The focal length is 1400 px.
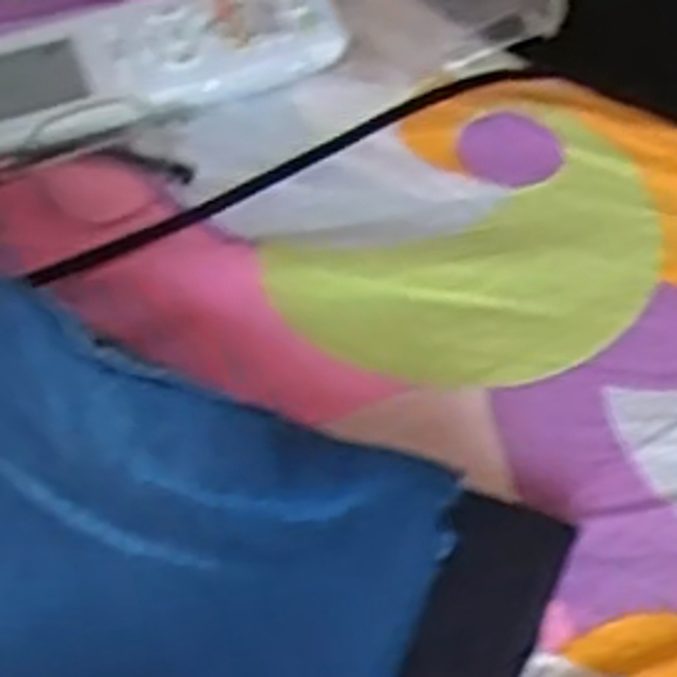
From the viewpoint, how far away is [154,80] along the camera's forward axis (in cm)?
54.5

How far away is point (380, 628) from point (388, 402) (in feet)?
0.331

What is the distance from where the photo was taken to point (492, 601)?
15.85 inches

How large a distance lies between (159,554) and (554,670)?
123mm

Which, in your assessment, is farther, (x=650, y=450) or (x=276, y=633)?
(x=650, y=450)

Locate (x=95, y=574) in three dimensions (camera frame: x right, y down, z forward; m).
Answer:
(-0.069, 0.067, 0.403)

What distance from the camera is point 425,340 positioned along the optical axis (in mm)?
487

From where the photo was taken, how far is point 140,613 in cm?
39.6

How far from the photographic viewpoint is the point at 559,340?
48.7cm

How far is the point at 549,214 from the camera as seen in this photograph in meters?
0.521

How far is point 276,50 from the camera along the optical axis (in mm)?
552

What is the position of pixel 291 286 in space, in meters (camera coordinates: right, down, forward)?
(-0.016, -0.018, 0.500)

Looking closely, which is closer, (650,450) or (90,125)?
(650,450)

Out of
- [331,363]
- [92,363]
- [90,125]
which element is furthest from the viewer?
[90,125]

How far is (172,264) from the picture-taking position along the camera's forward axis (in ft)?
1.642

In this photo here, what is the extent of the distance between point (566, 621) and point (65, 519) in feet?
0.503

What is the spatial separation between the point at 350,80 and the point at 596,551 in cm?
22.7

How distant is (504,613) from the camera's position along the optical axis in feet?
1.322

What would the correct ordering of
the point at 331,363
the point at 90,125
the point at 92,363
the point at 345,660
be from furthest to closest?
the point at 90,125 → the point at 331,363 → the point at 92,363 → the point at 345,660

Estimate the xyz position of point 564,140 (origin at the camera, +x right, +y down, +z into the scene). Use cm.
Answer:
(8.8, -7.7, 53.9)

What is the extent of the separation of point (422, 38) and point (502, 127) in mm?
63

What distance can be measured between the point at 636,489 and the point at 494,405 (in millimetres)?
57

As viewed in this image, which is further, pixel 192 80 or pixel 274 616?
pixel 192 80
